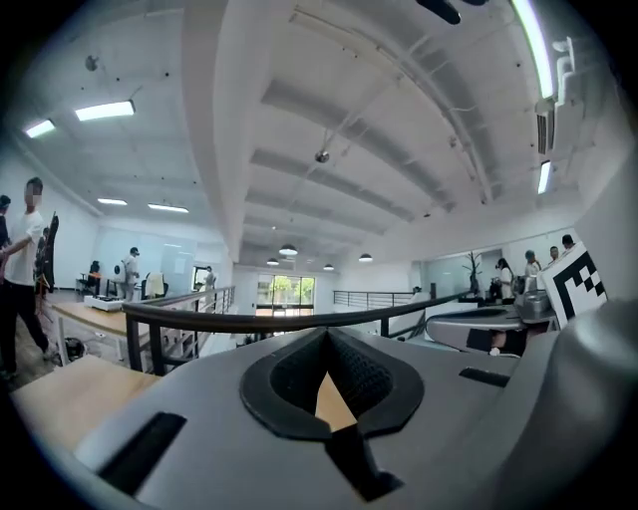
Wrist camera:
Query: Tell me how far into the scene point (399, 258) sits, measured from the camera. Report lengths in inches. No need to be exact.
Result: Looks like 205 inches.
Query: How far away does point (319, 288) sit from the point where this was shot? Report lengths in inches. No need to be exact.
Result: Its depth is about 256 inches.
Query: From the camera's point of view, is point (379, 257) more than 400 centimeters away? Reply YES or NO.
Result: YES
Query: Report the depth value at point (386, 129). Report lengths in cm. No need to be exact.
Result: Point (386, 129) sits about 200 centimeters away.
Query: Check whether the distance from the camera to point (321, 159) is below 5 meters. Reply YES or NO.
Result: YES
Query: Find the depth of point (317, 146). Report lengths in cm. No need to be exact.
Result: Depth: 256 centimeters.
